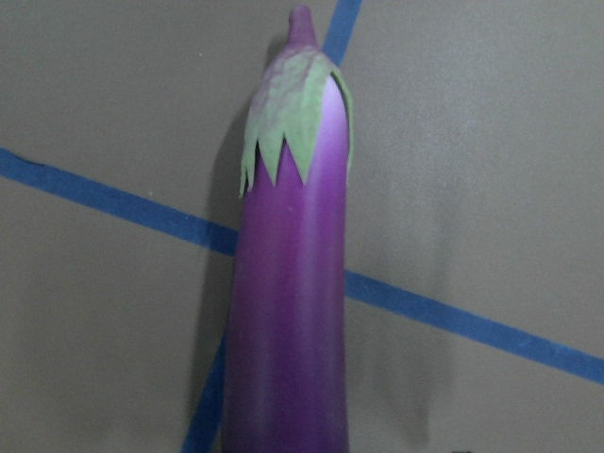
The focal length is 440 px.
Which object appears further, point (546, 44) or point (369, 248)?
point (546, 44)

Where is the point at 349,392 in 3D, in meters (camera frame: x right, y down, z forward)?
(0.018, 0.061, 0.164)

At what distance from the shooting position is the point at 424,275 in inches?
6.77

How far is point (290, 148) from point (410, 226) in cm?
6.4

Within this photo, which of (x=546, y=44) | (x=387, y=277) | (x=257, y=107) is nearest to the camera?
(x=257, y=107)

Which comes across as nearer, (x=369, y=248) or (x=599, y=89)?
(x=369, y=248)

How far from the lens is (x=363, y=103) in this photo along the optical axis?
178mm

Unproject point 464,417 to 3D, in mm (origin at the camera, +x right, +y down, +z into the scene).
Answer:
(62, 72, 167)

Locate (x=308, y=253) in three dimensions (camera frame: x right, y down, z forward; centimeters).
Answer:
(0.2, 0.8, 13.4)

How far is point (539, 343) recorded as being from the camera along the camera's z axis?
6.85 inches

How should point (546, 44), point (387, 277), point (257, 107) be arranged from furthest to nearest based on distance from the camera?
point (546, 44)
point (387, 277)
point (257, 107)

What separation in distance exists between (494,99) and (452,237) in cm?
6.3

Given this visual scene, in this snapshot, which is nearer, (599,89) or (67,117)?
(67,117)

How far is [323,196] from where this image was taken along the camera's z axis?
0.138 metres

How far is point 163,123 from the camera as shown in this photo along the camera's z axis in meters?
0.168

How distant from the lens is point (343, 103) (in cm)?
14.9

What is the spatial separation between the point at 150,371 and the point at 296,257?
0.233ft

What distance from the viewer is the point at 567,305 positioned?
17.8 cm

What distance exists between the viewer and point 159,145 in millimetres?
167

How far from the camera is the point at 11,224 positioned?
15.8 centimetres

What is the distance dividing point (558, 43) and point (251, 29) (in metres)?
0.135

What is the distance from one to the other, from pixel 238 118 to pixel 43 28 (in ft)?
0.269

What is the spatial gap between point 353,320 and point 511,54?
5.25 inches
